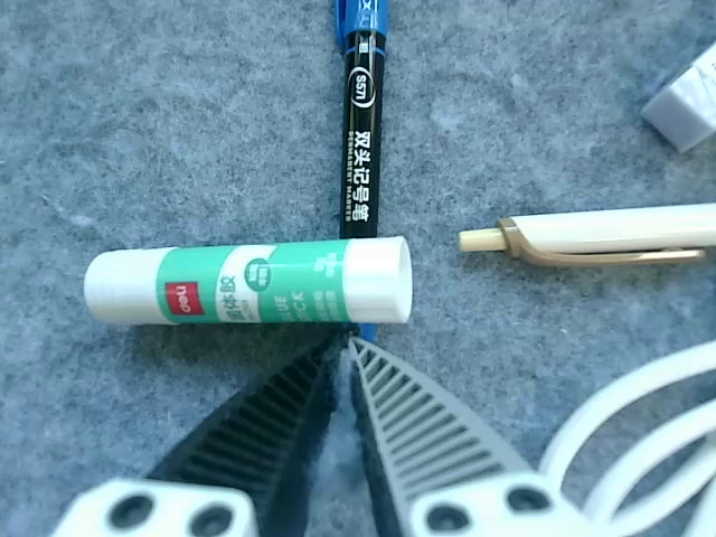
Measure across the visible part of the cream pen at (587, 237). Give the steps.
True span ~ 1.3 cm
Edge pixels: (586, 212), (589, 264)
Apparent span = sqrt((589 - 586)**2 + (264 - 212)**2) = 52 px
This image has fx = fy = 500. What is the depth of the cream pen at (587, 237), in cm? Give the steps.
Distance from the camera = focal length * true span / apparent span = 500 * 1.3 / 52 = 12.5 cm
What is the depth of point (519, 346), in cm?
13.4
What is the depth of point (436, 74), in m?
0.143
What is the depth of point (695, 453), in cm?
12.8
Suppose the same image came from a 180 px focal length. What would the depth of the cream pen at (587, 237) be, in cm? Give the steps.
Distance from the camera = focal length * true span / apparent span = 180 * 1.3 / 52 = 4.5 cm
